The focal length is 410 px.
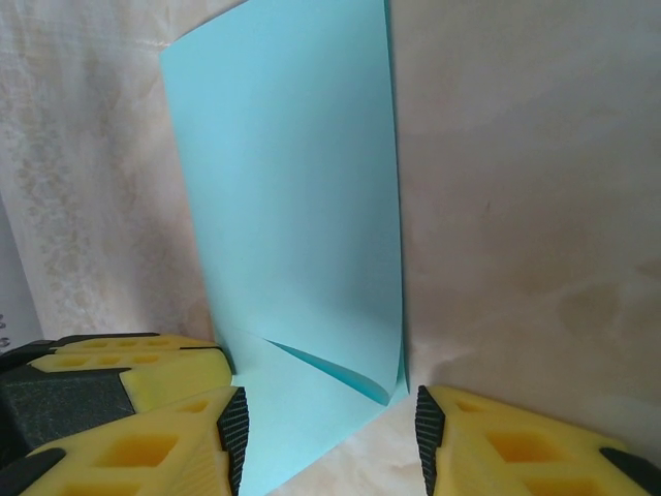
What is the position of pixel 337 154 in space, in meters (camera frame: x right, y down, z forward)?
(0.002, -0.024, 0.098)

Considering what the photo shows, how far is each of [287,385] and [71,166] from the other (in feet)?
0.750

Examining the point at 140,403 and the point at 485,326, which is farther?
the point at 140,403

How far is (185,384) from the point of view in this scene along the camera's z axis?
14.1 cm

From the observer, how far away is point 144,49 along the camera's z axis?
6.18 inches

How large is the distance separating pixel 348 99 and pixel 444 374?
65mm

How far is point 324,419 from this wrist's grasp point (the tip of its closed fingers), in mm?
36

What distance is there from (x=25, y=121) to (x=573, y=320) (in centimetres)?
42.2

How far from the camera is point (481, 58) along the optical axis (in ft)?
0.228

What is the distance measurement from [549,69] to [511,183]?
1.8cm

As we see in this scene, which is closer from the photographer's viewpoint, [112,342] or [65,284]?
[112,342]

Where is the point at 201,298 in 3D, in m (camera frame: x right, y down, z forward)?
(-0.054, 0.019, 0.170)

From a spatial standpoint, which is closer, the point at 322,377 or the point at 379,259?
the point at 379,259

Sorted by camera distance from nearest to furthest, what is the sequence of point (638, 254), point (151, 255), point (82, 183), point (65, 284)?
point (638, 254) < point (151, 255) < point (82, 183) < point (65, 284)

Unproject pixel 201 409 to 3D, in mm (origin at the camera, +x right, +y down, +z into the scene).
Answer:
(-25, 31, 80)

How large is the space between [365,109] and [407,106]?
11mm

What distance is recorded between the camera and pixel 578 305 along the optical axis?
0.221ft

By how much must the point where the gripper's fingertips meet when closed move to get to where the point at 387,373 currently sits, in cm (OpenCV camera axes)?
(1.4, -0.5, 0.9)

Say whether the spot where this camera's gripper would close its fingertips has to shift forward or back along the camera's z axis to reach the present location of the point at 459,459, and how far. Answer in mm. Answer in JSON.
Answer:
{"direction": "back", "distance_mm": 28}

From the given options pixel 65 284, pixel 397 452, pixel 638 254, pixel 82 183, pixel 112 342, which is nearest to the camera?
pixel 638 254

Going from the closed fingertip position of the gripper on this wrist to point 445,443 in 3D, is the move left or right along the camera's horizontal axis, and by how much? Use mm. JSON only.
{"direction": "right", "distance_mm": 20}

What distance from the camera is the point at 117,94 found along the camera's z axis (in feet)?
0.608

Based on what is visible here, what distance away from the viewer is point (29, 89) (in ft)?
0.992

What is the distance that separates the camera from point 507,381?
80 mm

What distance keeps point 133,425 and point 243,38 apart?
3.94 inches

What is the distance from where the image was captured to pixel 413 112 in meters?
0.081

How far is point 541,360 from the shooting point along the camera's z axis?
0.074 meters
